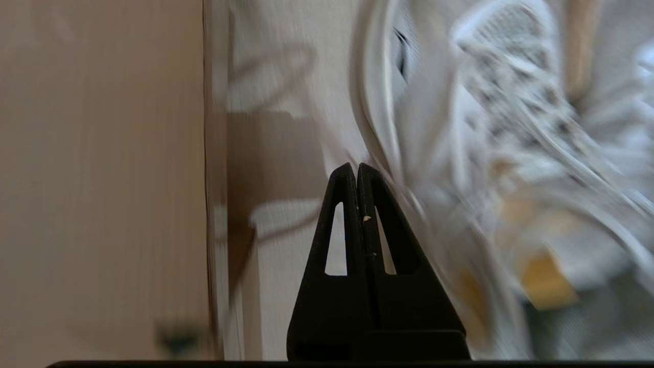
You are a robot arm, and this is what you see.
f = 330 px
> What's the camera's distance to the spot at (327,67)?
A) 455 mm
B) 210 mm
C) 97 mm
D) 986 mm
B) 210 mm
> Quick one: depth of the spot at (258,55)?
A) 102 mm
B) 207 mm
B) 207 mm
> What's the range from the camera to the spot at (314,53)?
A) 293 mm
B) 208 mm
B) 208 mm
> Distance of the spot at (341,109) from the lens?
A) 65 mm
B) 384 mm
C) 213 mm
D) 118 mm
C) 213 mm
> Need depth of the spot at (249,69) from the camera.
A) 95 mm
B) 43 mm
C) 208 mm
C) 208 mm
> what is distance of the spot at (309,96) to the camera
A) 382 mm
B) 213 mm
B) 213 mm
> Depth of the spot at (349,85) from the viewer?
A) 434 mm
B) 898 mm
C) 210 mm
C) 210 mm
> Straight-line distance, the spot at (327,67) to the spot at (314,53)?
12 mm
